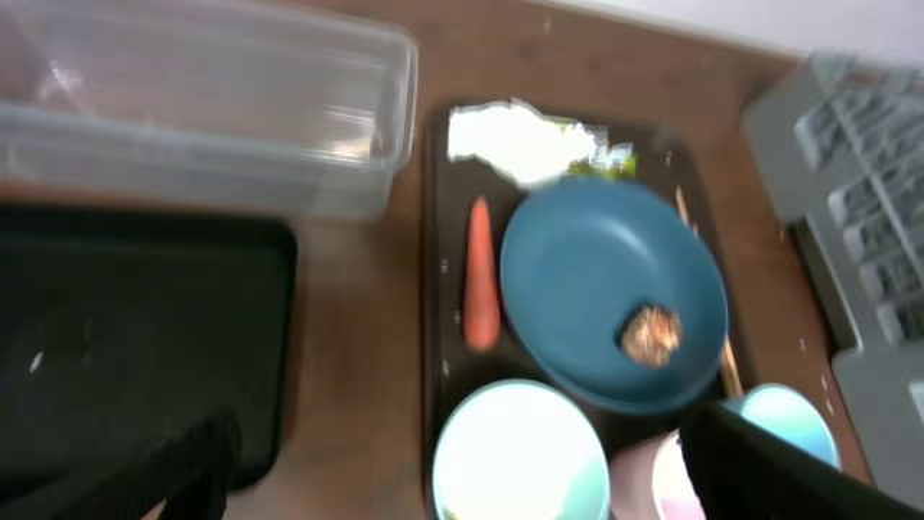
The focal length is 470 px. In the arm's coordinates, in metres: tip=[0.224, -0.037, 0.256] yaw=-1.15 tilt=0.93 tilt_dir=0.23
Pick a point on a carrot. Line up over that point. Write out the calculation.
Carrot: at (482, 308)
Spot straight below the gripper: (370, 467)
Error right in the picture ≈ 0.073 m
Error up in the picture ≈ 0.113 m
Picture right, in the arm's axes = (cos(yaw), sin(yaw)) = (cos(-1.15), sin(-1.15)) = (0.408, -0.913)
Picture up, in the arm's axes = (-sin(yaw), cos(yaw)) = (0.913, 0.408)
Move = error right × picture right + error up × picture up = 0.073 × (0.408, -0.913) + 0.113 × (0.913, 0.408) = (0.133, -0.021) m
Target = tip + move = (0.224, -0.037) + (0.133, -0.021) = (0.357, -0.058) m
Distance to move = √(0.133² + (-0.021)²) = 0.135 m
Already lined up (within 0.02 m)? 0.135 ≥ 0.02, so no
